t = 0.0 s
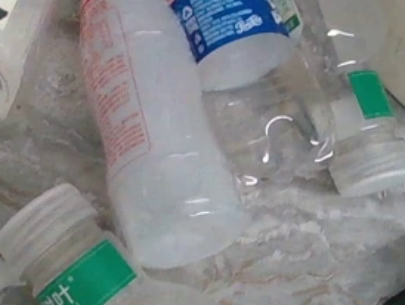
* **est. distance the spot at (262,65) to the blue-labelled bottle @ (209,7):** 0.04 m
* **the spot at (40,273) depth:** 0.21 m
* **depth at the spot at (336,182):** 0.32 m
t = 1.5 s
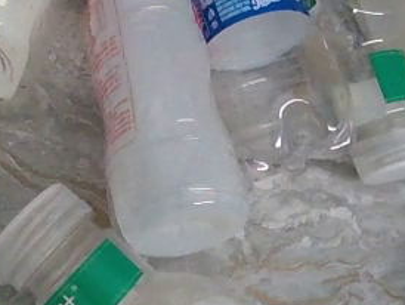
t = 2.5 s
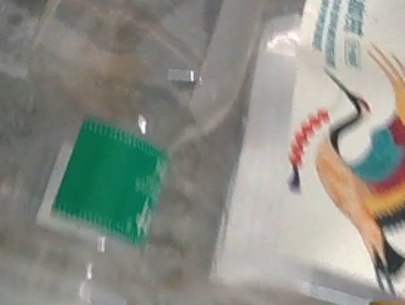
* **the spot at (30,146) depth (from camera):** 0.19 m
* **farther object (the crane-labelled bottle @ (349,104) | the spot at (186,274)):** the spot at (186,274)
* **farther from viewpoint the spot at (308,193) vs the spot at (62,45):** the spot at (62,45)
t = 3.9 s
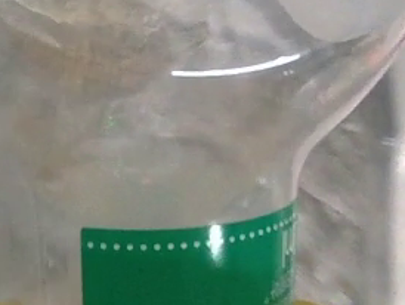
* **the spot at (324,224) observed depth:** 0.16 m
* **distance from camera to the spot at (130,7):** 0.15 m
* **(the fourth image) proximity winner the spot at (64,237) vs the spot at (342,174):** the spot at (64,237)
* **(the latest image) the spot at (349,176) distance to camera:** 0.17 m
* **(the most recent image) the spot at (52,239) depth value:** 0.07 m
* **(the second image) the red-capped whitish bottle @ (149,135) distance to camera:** 0.23 m
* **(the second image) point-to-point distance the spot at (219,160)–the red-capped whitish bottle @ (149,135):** 0.03 m
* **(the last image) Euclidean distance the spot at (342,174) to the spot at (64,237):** 0.11 m
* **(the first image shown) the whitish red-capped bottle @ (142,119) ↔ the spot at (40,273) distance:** 0.07 m
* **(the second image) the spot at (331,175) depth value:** 0.32 m
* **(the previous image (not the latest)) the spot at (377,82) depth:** 0.18 m
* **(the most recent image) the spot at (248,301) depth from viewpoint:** 0.07 m
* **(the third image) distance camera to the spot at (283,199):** 0.16 m
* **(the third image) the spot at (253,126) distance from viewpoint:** 0.17 m
